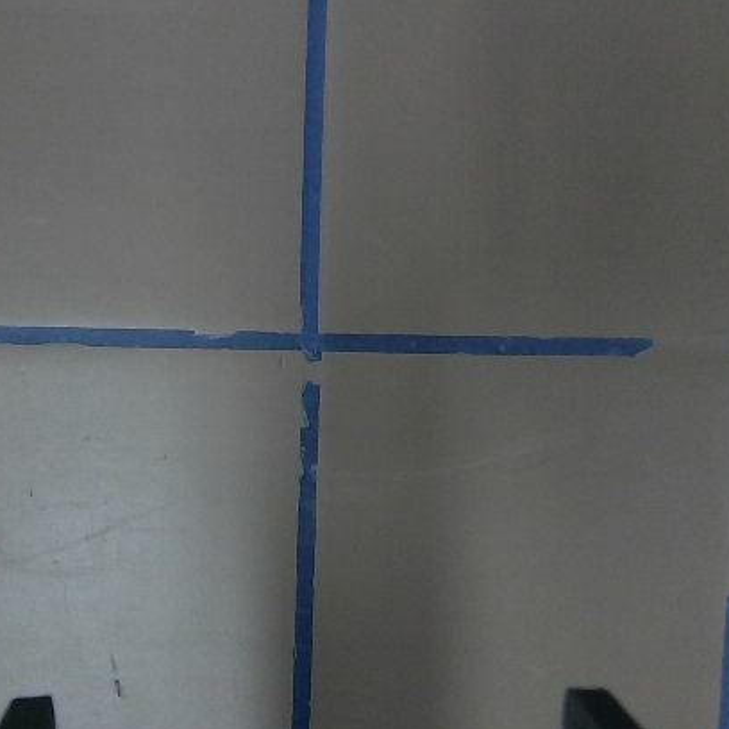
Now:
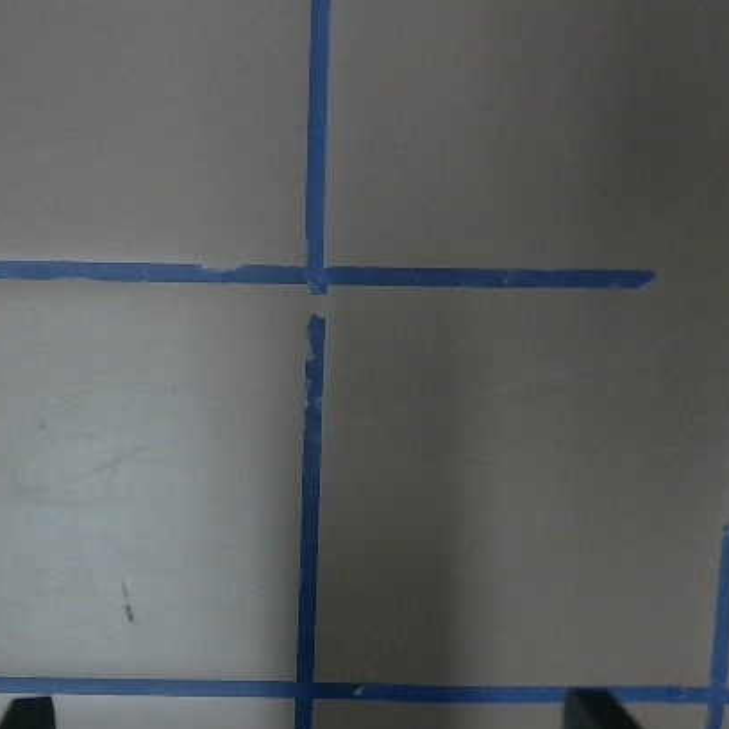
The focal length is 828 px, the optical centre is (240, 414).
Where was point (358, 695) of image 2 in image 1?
out of view
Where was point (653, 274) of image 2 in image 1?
[650, 342]
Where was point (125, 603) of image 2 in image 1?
[114, 676]
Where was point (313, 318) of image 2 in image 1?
[307, 385]
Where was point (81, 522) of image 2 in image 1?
[69, 593]
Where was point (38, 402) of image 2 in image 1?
[26, 470]
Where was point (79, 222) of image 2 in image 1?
[71, 288]
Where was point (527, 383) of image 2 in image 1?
[525, 451]
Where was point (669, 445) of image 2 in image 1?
[669, 515]
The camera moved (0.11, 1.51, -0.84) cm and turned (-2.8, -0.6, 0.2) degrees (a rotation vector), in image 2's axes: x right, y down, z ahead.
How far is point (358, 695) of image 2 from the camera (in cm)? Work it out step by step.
Same point in image 1: out of view, so can't triangulate
Estimated depth ≈ 48.7 cm
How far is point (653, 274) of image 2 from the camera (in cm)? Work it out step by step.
Same point in image 1: (650, 342)
Lens distortion: small
With the camera's turn undone = (650, 342) rotated by (2.8, 0.6, -0.2) degrees = (663, 299)
Parallax in y = 299 − 274 = 25 px
Pixels from centre = 299 − 414 = -115 px
Depth = (focal length × move down − pixels from centre × move ahead) ÷ parallax = (828 × 1.51 − (-115) × (-0.84)) ÷ 25 = (1250.28 − 96.6) ÷ 25 = 1153.68 ÷ 25 = 46.1 cm
